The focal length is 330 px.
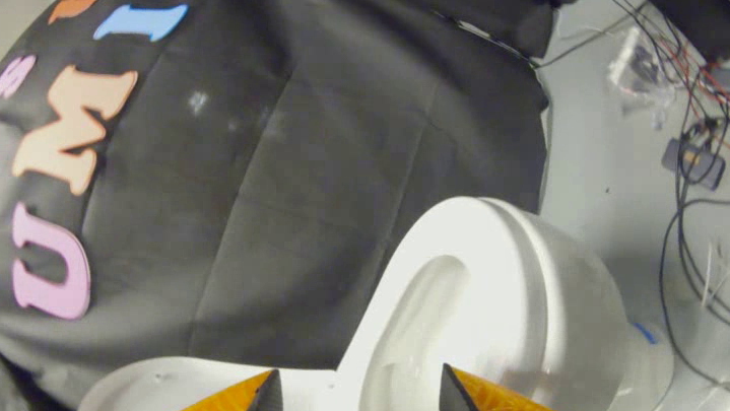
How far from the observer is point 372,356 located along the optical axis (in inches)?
12.39

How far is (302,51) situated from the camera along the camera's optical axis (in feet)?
2.43

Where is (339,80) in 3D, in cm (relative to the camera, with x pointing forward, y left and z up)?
(74.0, 5.9, 34.3)

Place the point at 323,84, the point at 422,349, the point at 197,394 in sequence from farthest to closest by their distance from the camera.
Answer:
the point at 323,84
the point at 197,394
the point at 422,349

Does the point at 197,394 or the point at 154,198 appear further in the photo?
the point at 154,198

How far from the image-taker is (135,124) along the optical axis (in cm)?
61.7

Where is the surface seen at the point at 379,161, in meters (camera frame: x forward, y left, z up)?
(0.719, -0.031, 0.110)

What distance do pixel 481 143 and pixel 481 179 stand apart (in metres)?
0.10

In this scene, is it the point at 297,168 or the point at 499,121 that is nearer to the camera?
the point at 297,168

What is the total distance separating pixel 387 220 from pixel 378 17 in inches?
25.37

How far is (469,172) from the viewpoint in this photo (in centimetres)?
74.9

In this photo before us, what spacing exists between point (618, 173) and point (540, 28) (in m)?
0.75

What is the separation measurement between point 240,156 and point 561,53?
910 mm

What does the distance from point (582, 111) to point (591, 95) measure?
0.161 feet

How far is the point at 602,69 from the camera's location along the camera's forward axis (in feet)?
1.74

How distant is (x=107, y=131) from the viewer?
59.0 cm

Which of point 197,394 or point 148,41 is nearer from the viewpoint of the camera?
point 197,394

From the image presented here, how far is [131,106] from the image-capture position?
615 mm

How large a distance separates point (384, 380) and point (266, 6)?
1.00 meters

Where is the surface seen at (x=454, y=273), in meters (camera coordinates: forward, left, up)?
(0.285, -0.080, -0.068)

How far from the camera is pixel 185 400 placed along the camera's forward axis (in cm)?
35.1

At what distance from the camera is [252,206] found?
65.8cm

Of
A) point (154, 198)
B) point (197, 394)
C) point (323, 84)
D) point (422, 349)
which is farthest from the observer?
point (323, 84)
